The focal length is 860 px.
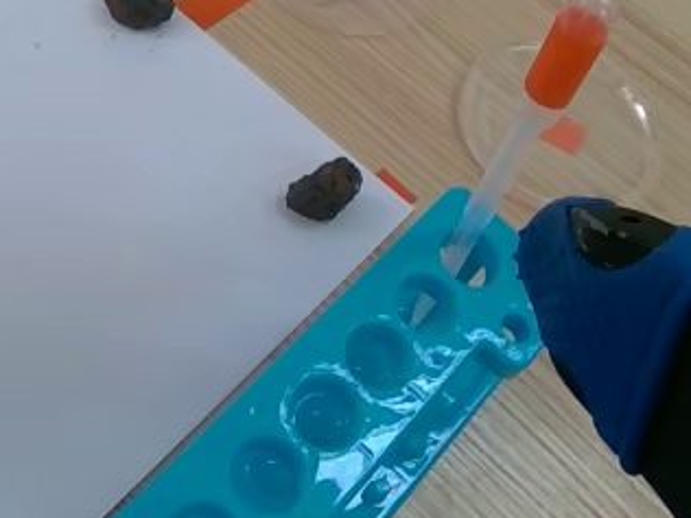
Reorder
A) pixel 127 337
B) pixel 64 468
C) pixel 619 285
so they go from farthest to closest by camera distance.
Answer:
pixel 127 337
pixel 64 468
pixel 619 285

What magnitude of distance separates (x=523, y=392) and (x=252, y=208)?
0.405ft

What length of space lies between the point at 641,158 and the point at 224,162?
7.65 inches

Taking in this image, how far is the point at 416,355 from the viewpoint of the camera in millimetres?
242

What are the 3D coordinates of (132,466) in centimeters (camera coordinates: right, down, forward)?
(-6.9, 6.7, 27.6)

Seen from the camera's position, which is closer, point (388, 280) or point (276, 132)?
point (388, 280)

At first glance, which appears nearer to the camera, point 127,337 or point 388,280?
point 388,280

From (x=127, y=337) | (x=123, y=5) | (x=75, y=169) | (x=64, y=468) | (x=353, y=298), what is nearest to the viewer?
(x=353, y=298)

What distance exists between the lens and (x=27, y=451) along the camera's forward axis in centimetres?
26.8

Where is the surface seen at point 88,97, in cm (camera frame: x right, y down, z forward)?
(-10.2, -6.4, 33.2)

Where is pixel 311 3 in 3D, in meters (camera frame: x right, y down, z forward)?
(-0.016, -0.118, 0.387)

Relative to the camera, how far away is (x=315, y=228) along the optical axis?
0.335 m

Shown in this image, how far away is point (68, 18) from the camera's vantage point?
1.137 ft

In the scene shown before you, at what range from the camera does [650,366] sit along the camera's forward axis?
99mm

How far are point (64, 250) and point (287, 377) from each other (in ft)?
0.384

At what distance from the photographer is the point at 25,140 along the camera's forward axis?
1.036ft

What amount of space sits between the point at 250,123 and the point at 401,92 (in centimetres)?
7.3

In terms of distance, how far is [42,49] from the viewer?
0.336m

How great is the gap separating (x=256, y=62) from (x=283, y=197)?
0.068 m

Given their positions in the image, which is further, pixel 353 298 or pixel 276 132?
pixel 276 132

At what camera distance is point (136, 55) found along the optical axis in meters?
0.347

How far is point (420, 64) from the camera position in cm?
38.9

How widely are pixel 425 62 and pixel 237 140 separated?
10.3 centimetres
